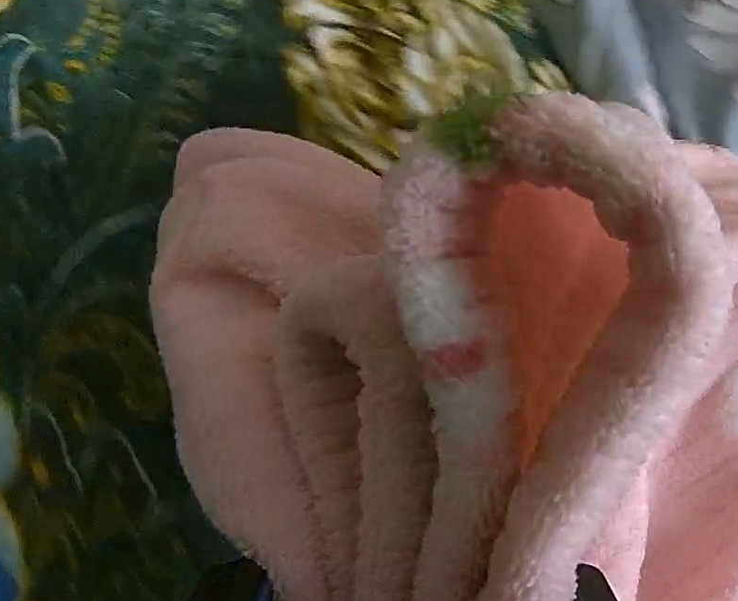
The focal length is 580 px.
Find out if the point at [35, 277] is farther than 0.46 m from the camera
nope

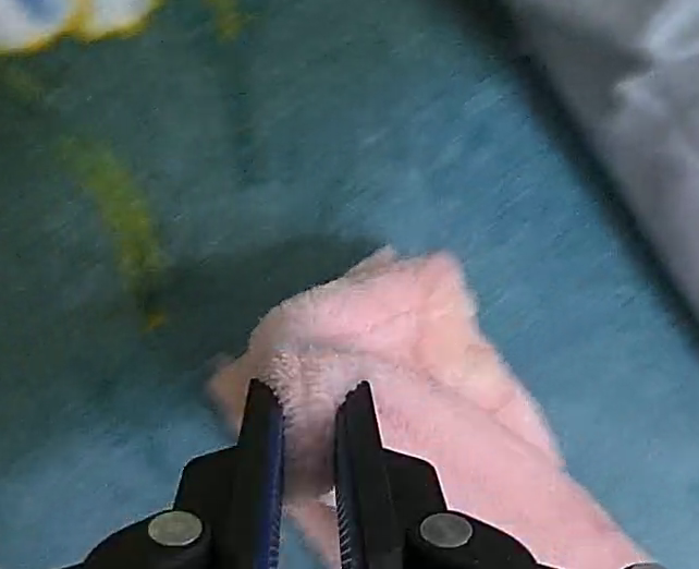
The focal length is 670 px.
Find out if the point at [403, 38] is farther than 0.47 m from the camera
nope

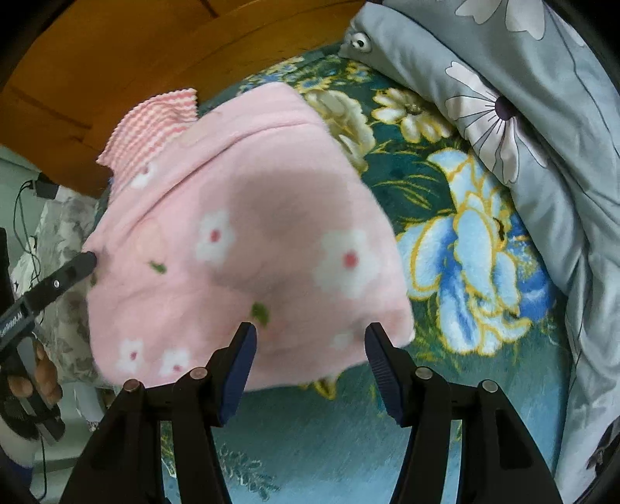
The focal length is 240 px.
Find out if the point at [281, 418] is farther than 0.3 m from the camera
nope

